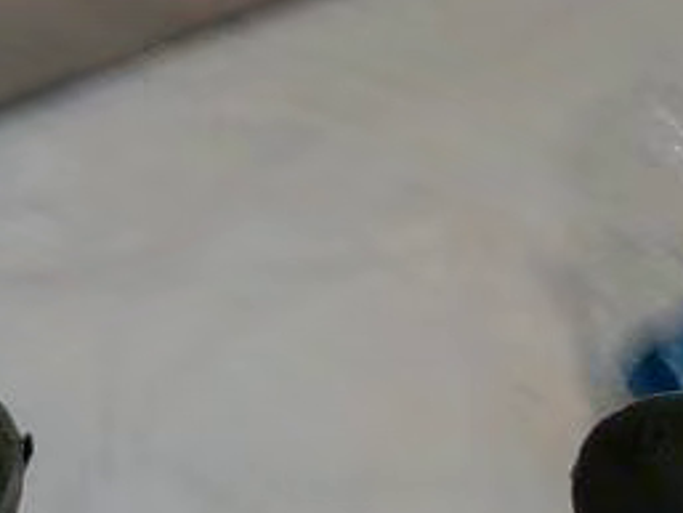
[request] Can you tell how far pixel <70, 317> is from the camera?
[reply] 39.1 centimetres.
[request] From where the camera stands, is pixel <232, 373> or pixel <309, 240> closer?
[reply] Pixel <232, 373>.
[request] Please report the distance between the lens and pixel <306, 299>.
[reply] Looks like 41.0 centimetres.
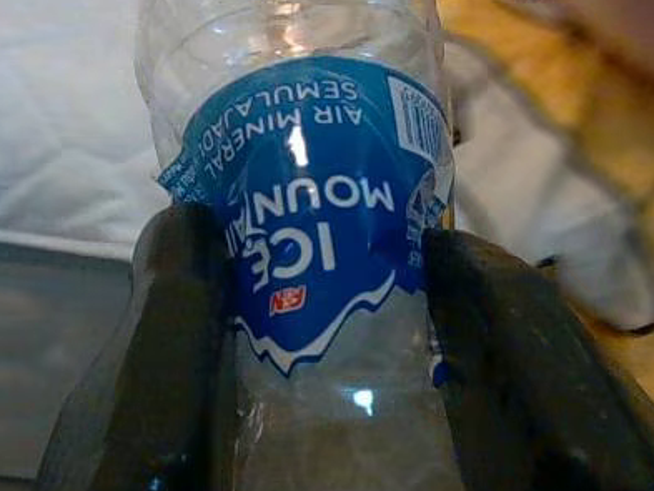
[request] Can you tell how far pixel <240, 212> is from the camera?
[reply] 9.1 centimetres.
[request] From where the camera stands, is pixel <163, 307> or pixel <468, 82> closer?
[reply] Pixel <163, 307>.
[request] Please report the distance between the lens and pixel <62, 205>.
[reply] Looks like 39.3 centimetres.
